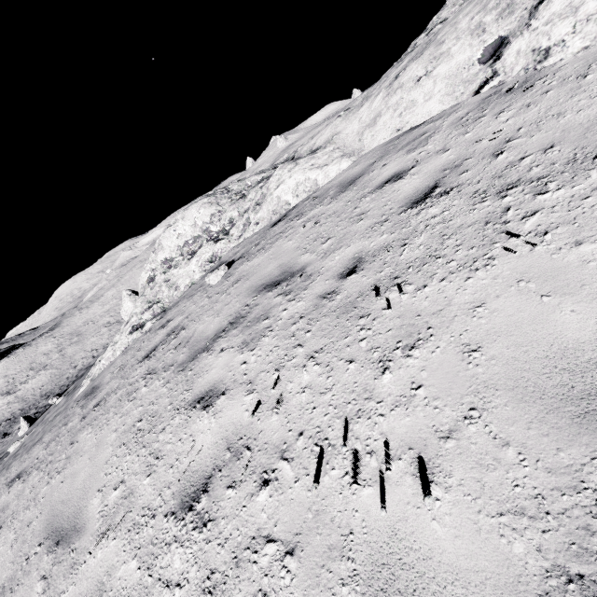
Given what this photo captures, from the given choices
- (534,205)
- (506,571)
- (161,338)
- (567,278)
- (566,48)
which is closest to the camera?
(506,571)

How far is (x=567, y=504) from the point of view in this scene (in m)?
1.38

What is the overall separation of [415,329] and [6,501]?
790 centimetres

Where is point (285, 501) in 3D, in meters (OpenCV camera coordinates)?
(-0.09, 1.49, 2.20)

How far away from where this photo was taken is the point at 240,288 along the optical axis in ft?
17.8

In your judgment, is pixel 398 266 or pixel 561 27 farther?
pixel 561 27

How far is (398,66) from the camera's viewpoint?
788 centimetres

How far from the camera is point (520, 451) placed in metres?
1.59

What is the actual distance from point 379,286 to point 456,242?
2.70 ft

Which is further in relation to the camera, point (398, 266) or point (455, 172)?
point (455, 172)

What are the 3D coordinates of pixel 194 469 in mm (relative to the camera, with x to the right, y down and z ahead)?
(-1034, 1701, 2967)

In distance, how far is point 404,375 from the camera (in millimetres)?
2250

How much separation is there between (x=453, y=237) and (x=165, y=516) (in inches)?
151

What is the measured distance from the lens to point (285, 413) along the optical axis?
2707mm

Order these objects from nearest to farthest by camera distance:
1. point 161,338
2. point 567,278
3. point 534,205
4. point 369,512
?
point 369,512
point 567,278
point 534,205
point 161,338

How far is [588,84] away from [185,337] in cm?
649

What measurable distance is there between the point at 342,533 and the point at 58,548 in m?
3.80

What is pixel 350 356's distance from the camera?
2.68 meters

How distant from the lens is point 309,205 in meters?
6.37

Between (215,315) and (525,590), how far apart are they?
15.5ft

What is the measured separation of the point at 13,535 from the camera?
14.2ft

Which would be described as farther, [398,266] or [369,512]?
[398,266]

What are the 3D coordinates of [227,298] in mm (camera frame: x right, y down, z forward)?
(-1322, -9, 5531)
